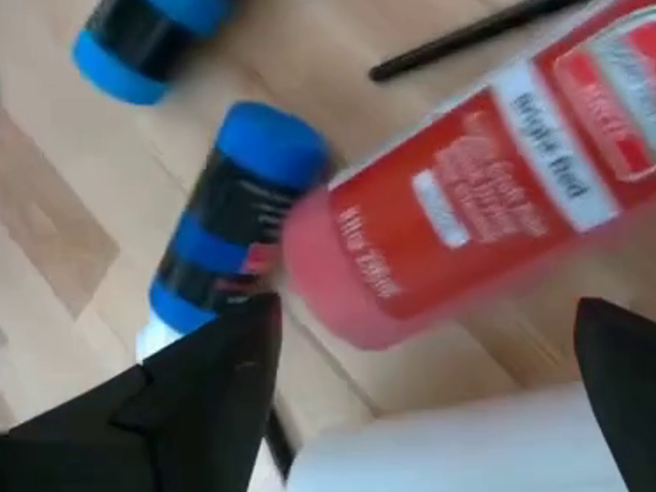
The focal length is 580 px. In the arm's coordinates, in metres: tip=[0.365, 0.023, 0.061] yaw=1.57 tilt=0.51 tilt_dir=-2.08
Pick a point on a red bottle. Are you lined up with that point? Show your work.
Red bottle: pixel (607, 131)
Spot straight below the gripper: (478, 285)
Gap right in the picture ≈ 0.028 m
Gap up in the picture ≈ 0.035 m
Picture right, in the arm's axes = (cos(yaw), sin(yaw)) = (cos(1.57), sin(1.57)) = (0.001, 1.000)
Picture up, in the arm's axes = (-sin(yaw), cos(yaw)) = (-1.000, 0.001)
Move = gap right * picture right + gap up * picture up = 0.028 * (0.001, 1.000) + 0.035 * (-1.000, 0.001) = (-0.035, 0.028) m
New position = tip + move = (0.365, 0.023) + (-0.035, 0.028) = (0.330, 0.051) m
Distance to move = sqrt((-0.035)^2 + 0.028^2) = 0.045 m
Lined up (within 0.02 m)? 0.045 >= 0.02, so no
